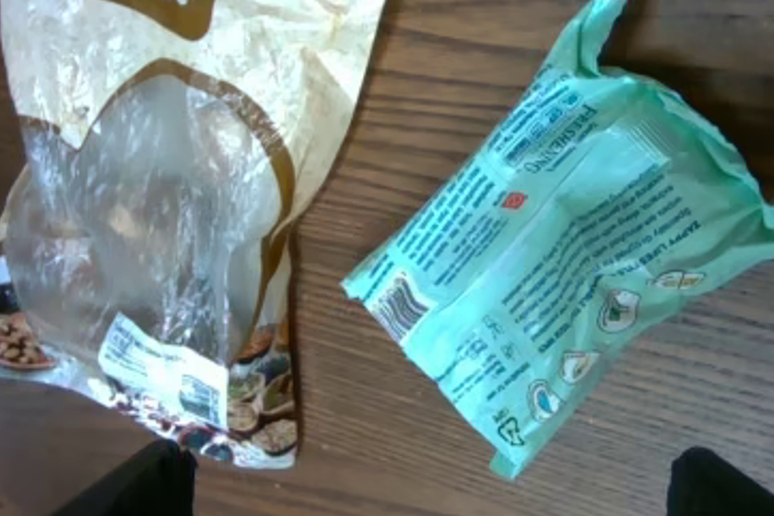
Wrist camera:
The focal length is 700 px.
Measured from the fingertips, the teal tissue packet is 3.0 in away.
